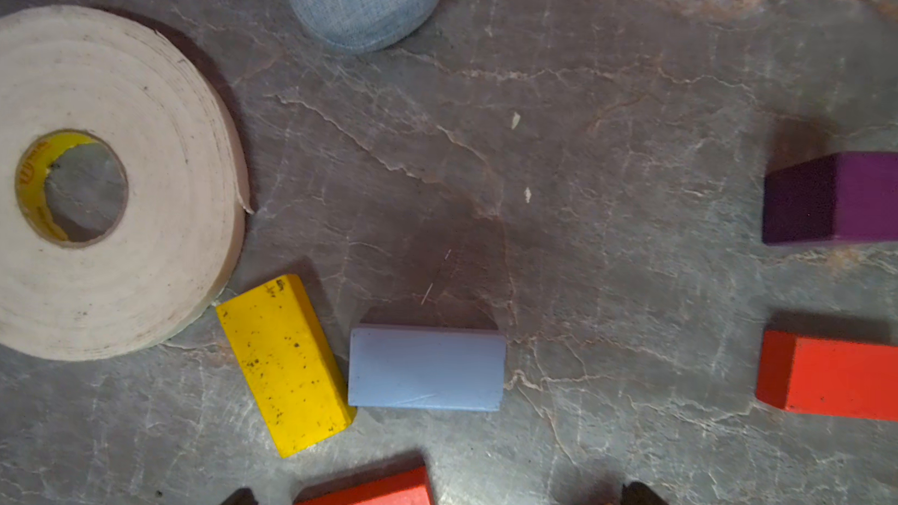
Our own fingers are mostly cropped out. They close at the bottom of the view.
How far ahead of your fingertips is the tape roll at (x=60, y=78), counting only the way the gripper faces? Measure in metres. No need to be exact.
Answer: 0.09
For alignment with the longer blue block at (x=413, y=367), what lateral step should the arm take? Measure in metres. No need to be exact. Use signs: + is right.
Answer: -0.01
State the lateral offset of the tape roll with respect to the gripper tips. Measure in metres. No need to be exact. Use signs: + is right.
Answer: -0.14
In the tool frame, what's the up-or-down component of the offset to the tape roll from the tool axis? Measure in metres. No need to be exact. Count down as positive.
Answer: -0.09
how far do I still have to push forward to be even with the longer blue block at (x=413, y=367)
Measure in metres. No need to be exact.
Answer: 0.05
